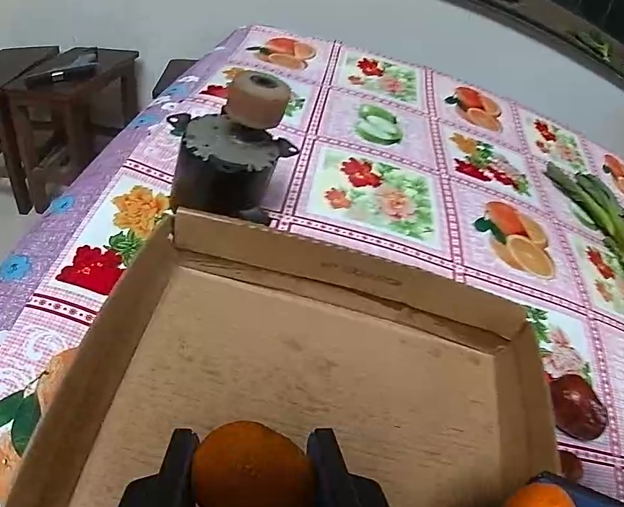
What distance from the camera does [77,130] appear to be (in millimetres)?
1155

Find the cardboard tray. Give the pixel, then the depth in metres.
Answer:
[332,352], 0.220 metres

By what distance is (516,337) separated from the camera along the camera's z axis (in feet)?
0.76

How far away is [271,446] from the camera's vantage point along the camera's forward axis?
9.6 cm

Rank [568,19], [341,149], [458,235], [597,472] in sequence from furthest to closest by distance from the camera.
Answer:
[568,19], [341,149], [458,235], [597,472]

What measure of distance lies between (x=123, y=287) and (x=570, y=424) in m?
0.25

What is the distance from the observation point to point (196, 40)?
1.22 m

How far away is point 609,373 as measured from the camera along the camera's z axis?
0.27 metres

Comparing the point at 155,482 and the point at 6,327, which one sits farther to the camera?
the point at 6,327

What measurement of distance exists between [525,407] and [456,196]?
0.683 ft

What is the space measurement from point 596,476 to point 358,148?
314 millimetres

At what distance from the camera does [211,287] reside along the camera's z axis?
23.2 cm

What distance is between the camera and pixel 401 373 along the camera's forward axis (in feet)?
0.72

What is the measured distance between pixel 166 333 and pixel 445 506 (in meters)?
0.16

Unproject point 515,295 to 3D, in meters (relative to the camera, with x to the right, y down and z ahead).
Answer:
(0.146, 0.024, 0.295)

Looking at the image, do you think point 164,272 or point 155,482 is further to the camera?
point 164,272

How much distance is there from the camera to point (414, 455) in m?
0.19

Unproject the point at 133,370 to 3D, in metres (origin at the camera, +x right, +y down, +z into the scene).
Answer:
(-0.081, 0.052, 0.185)
